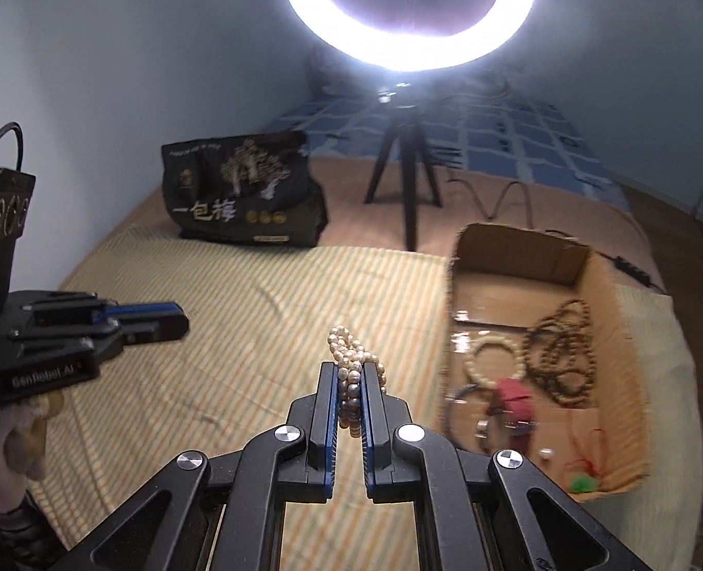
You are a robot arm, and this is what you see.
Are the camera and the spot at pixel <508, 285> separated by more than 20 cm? yes
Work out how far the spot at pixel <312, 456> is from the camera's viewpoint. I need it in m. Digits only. 0.073
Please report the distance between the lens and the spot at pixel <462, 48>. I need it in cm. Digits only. 24.8
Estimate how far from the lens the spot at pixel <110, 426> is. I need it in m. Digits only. 0.238
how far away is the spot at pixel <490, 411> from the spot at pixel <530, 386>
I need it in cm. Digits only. 5.7
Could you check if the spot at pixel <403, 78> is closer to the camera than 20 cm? no
